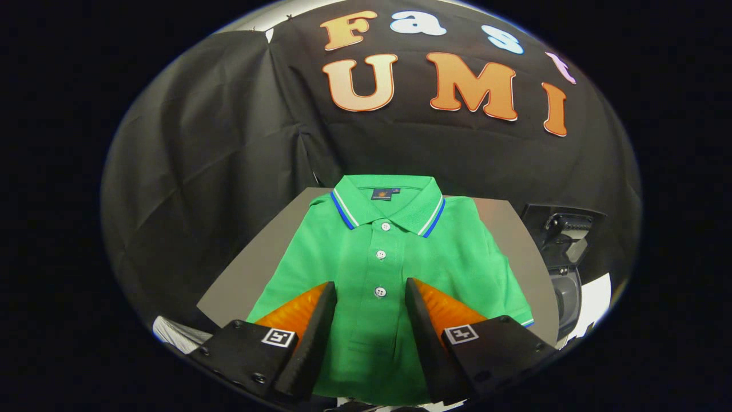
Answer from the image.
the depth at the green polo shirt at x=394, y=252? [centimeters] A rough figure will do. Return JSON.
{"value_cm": 19}
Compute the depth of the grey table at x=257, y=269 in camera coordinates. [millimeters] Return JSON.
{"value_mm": 187}
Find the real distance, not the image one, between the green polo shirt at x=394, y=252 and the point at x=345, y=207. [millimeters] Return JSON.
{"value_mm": 106}
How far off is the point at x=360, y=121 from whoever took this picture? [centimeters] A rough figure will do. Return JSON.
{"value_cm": 72}
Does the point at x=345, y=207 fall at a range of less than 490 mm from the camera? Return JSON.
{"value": true}
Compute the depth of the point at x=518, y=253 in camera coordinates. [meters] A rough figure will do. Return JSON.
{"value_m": 0.18}
